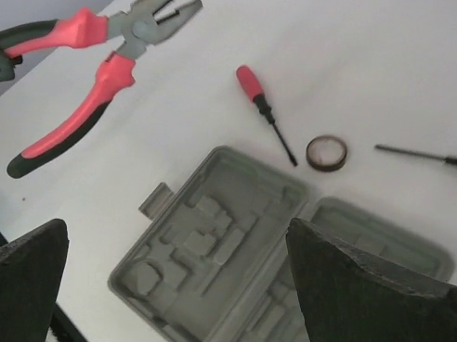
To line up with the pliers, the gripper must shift left.
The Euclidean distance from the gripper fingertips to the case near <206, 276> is 224 millimeters.
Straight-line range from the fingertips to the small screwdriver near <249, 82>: 357 millimeters.
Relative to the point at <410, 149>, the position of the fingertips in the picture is lower.
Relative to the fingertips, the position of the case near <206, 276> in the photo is lower.
